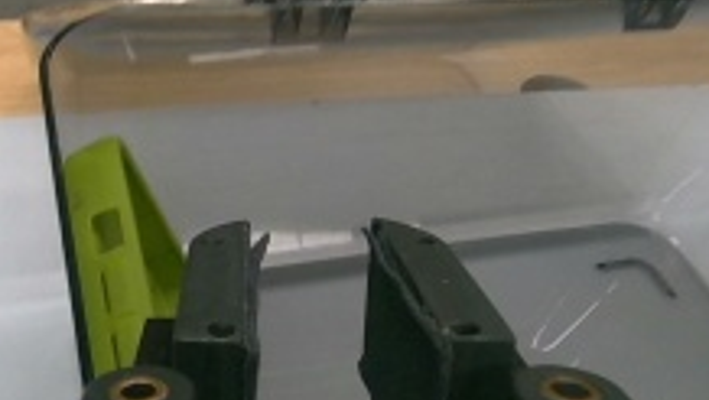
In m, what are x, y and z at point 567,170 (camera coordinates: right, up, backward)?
(0.083, 0.011, -0.299)

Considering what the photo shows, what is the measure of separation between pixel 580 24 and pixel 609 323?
0.342 ft

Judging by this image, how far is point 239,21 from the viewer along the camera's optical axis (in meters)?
0.164

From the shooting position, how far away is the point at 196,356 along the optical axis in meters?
0.077

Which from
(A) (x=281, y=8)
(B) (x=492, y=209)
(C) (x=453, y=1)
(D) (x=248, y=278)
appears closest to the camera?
(D) (x=248, y=278)

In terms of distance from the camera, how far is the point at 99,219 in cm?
12.4

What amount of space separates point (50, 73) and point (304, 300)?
12.7 centimetres

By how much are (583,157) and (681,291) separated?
2.54 inches

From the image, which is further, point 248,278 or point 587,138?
point 587,138

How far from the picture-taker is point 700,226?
1.002 ft

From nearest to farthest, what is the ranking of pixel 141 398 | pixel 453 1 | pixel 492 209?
pixel 141 398 → pixel 453 1 → pixel 492 209

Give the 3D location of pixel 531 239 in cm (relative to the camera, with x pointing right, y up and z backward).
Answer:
(6.4, -1.5, -27.5)

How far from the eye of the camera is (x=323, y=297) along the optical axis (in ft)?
0.760

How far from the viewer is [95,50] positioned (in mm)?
144

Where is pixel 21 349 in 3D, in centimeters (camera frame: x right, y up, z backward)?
(-9.7, -4.3, -19.1)

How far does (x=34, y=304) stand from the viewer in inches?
7.99

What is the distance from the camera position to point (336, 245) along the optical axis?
0.247 meters

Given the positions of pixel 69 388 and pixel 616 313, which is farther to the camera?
pixel 616 313

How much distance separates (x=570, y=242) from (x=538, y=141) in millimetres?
43

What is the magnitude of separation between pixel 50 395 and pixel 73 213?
0.085m

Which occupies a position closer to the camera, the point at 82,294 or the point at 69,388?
the point at 82,294

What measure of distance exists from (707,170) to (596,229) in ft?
0.255

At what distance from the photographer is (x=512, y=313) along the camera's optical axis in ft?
0.811
